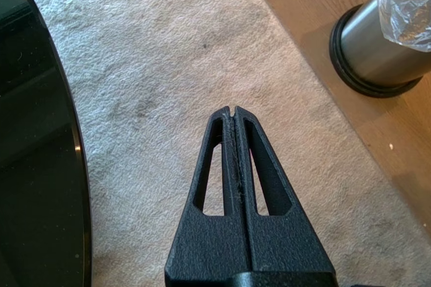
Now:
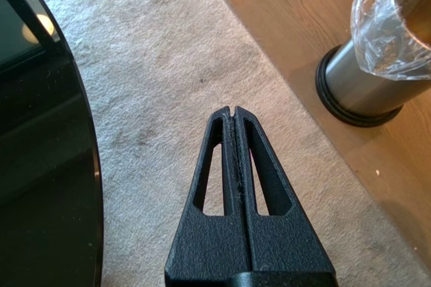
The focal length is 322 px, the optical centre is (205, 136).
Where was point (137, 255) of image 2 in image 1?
[138, 231]
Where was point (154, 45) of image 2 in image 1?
[153, 5]
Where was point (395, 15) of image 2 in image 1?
out of view
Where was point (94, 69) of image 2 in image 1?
[87, 33]
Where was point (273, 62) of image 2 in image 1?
[284, 24]
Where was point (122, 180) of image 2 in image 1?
[121, 154]
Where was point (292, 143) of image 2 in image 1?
[301, 115]
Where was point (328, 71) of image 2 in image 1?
[343, 35]
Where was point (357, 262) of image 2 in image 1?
[364, 238]
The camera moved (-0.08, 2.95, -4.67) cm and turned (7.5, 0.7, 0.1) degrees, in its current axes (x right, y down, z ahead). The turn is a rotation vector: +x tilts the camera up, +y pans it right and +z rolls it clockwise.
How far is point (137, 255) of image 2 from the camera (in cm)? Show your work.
In image 1: (138, 231)
Lens distortion: small
With the camera's turn undone = (138, 231) rotated by (-7.5, -0.7, -0.1) degrees = (131, 279)
Parallax in y = 279 - 255 = 24 px
Pixels from centre = 279 - 136 = 143 px
Depth = (focal length × move down - pixels from centre × move ahead) / parallax = (322 × 2.95 - 143 × (-4.67)) / 24 = (949.9 - (-667.81)) / 24 = 1617.71 / 24 = 67.4 cm
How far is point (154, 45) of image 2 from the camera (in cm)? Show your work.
In image 1: (153, 5)
Lens distortion: small
With the camera's turn undone = (153, 5) rotated by (-7.5, -0.7, -0.1) degrees = (151, 52)
Parallax in y = 52 - 45 = 7 px, too small to triangulate
Depth ≈ 81.8 cm
